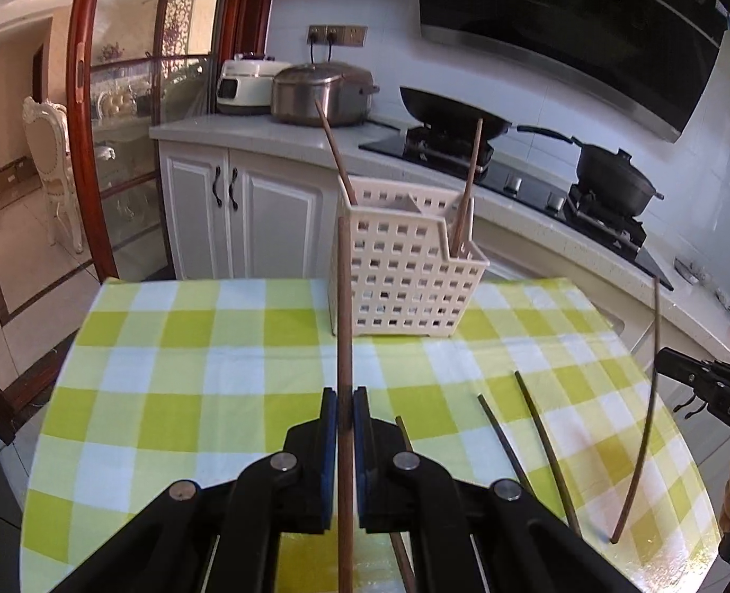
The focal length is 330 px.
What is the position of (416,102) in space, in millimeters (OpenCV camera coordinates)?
(133, -481, 701)

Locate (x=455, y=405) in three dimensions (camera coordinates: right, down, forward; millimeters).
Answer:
(90, 105, 298)

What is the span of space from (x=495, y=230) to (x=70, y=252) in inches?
93.93

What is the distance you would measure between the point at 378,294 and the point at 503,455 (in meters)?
0.196

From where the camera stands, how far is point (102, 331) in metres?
0.281

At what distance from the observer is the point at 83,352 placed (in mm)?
252

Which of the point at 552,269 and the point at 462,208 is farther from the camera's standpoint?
the point at 552,269

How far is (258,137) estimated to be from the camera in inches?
27.65

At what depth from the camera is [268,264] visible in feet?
3.084

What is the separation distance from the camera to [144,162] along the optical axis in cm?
102.8

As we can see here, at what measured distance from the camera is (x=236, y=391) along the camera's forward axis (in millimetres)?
267

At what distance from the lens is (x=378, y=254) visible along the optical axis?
11.17 inches

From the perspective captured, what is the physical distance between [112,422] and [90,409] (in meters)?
0.033

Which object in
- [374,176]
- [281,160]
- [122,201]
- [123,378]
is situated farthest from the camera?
[122,201]

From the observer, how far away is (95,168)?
789 millimetres

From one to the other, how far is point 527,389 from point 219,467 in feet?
1.056

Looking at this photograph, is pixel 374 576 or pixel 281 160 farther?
pixel 281 160

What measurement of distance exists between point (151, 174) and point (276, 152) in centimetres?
79.4

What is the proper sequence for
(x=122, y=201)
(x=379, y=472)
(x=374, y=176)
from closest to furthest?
(x=379, y=472), (x=374, y=176), (x=122, y=201)

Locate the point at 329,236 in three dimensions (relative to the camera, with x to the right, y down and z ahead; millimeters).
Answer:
(-85, -147, 792)

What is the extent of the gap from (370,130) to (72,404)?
3.359 feet

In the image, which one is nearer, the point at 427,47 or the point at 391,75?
the point at 427,47

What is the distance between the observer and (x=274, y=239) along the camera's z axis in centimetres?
87.8
